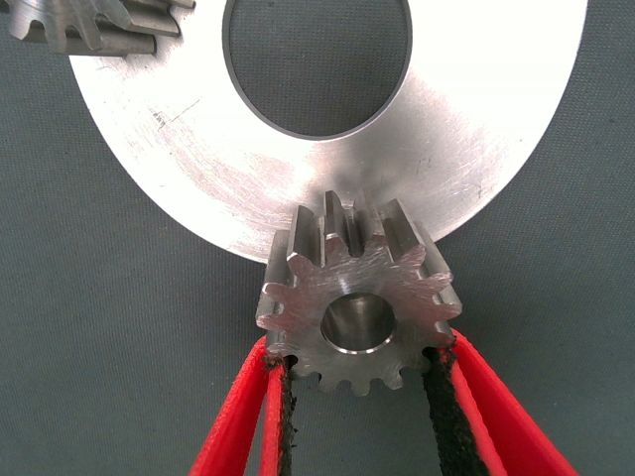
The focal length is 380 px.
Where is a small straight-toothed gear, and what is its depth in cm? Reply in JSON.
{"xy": [398, 304], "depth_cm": 7.4}
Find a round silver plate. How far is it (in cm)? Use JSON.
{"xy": [468, 113], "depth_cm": 10.5}
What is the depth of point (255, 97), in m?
0.111
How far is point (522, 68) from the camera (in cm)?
10.0
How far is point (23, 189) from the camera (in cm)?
12.5
